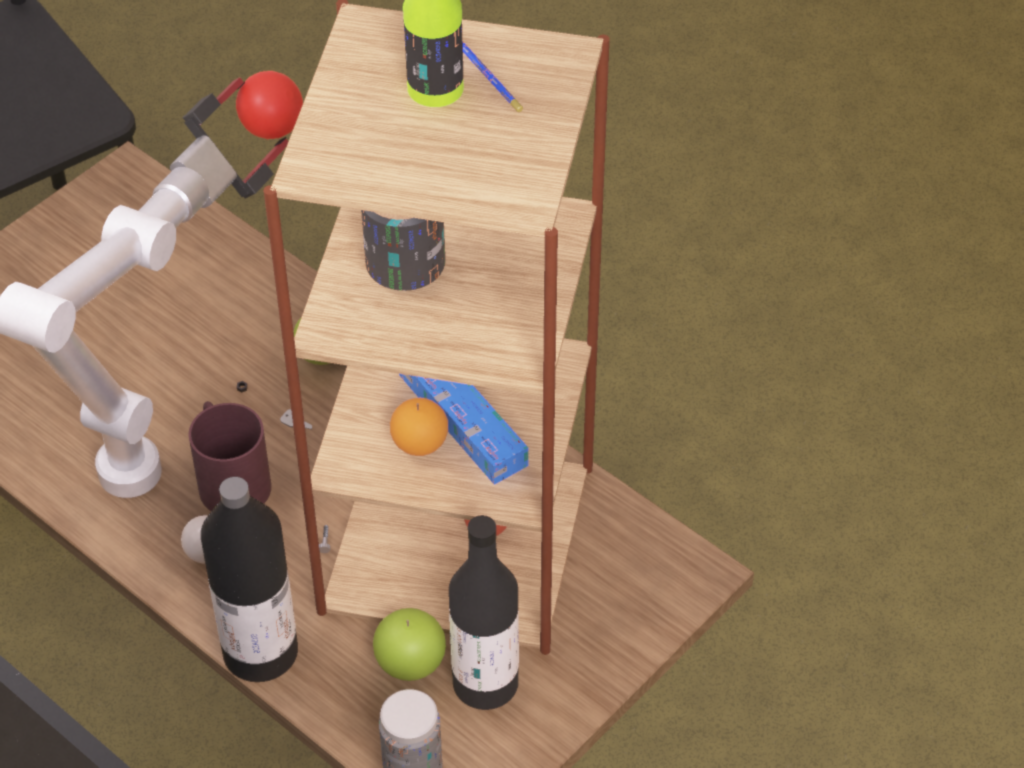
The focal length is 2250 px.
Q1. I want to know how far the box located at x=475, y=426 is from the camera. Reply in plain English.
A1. Estimated at 8.1 ft.

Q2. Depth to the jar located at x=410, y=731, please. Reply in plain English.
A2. The depth is 7.8 ft.

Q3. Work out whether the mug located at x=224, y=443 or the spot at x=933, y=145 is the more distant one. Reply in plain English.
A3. The spot at x=933, y=145 is farther.

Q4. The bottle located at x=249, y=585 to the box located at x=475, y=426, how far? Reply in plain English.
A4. Approximately 1.0 ft.

